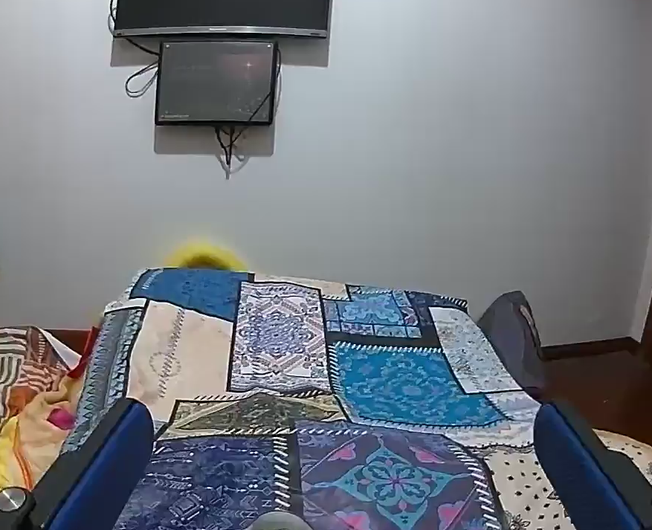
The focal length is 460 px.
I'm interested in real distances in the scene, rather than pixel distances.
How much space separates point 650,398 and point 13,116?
9.306 ft

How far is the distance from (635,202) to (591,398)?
96.4 centimetres

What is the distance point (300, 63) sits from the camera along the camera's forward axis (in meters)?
1.46

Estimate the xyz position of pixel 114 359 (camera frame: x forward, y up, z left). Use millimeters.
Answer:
(655, -147, 335)

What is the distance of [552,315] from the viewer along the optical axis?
1903 millimetres

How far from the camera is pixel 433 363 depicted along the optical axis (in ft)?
2.69

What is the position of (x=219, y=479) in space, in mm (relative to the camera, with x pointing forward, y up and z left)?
(397, -205, 104)

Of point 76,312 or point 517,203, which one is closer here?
point 76,312

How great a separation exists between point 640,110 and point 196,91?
6.379ft

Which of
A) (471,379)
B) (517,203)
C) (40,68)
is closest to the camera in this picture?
(471,379)

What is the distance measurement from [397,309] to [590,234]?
138.5 cm

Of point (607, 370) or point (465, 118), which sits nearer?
point (465, 118)

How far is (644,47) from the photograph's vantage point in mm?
1631

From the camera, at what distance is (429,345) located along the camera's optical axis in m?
0.87

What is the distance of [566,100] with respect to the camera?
164.0 centimetres

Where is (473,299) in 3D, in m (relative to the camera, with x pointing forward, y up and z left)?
(1.808, -0.142, -0.604)

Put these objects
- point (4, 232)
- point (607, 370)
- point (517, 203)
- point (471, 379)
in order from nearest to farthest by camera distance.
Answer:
point (471, 379) → point (4, 232) → point (517, 203) → point (607, 370)

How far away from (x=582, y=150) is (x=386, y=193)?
36.25 inches

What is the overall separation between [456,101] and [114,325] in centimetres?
139.6

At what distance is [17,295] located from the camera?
1.49m

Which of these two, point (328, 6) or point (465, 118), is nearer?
point (328, 6)

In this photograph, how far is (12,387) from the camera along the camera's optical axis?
0.81 metres

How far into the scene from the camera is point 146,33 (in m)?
1.29
